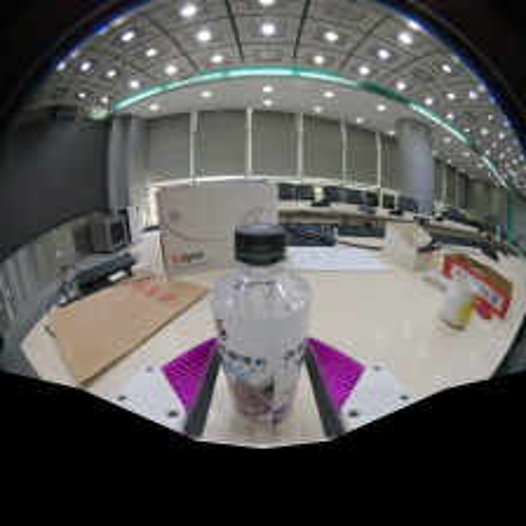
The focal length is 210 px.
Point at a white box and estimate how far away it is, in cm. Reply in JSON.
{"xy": [212, 231], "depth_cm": 49.2}
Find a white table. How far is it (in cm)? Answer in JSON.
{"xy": [376, 318], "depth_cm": 32.7}
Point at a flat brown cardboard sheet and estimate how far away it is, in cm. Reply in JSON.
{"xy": [118, 320], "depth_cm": 29.9}
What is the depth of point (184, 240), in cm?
46.9
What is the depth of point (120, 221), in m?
3.072
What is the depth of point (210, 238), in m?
0.496
